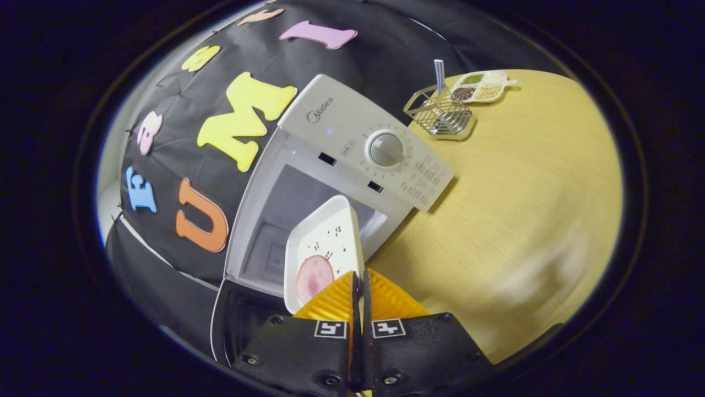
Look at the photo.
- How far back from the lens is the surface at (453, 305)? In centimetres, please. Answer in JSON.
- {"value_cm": 15.3}
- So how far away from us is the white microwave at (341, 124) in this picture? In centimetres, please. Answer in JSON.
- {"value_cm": 16.6}
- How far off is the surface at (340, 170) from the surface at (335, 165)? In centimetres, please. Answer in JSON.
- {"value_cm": 1.1}
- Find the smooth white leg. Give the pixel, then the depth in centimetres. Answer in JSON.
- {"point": null, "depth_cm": null}
